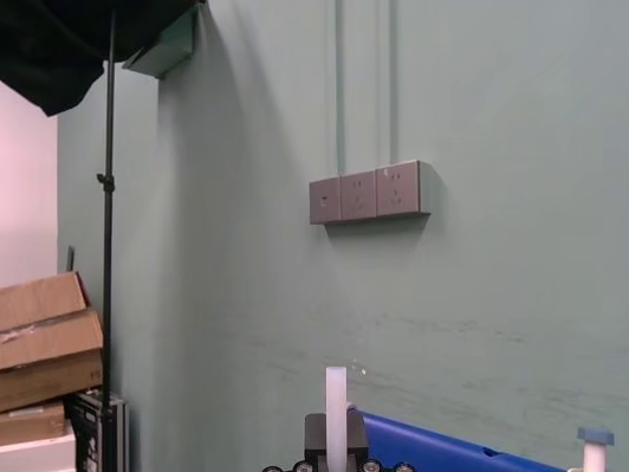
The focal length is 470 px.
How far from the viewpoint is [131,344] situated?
1649 millimetres

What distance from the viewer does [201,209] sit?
1.32 m

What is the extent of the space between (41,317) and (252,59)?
1.18m

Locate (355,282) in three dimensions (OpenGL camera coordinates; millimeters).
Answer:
(78, -90, -901)

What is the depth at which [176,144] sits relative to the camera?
1.44m

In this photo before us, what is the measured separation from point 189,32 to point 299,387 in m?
1.05

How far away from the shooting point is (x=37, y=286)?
164.8cm

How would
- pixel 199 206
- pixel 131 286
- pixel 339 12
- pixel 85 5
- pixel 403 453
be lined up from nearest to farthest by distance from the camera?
pixel 403 453, pixel 339 12, pixel 85 5, pixel 199 206, pixel 131 286

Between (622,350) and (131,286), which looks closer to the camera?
(622,350)

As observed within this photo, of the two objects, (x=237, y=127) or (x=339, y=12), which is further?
(x=237, y=127)

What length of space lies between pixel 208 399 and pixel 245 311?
0.31 metres

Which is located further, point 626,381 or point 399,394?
point 399,394

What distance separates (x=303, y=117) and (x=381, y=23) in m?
0.25

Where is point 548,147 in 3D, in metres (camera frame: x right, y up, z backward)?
(0.325, 0.123, -0.660)

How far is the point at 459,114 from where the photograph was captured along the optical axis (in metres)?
0.76

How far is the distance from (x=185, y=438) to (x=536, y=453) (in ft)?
3.44

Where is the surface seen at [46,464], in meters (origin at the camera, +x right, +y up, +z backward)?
(-0.877, -0.747, -1.453)

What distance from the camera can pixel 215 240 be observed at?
4.145 feet

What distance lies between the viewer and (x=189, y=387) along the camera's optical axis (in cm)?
134.6

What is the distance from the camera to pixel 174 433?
1.41 metres

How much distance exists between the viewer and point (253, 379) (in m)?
1.13

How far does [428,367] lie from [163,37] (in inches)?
44.84

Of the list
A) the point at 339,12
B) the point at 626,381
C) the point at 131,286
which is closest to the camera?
the point at 626,381
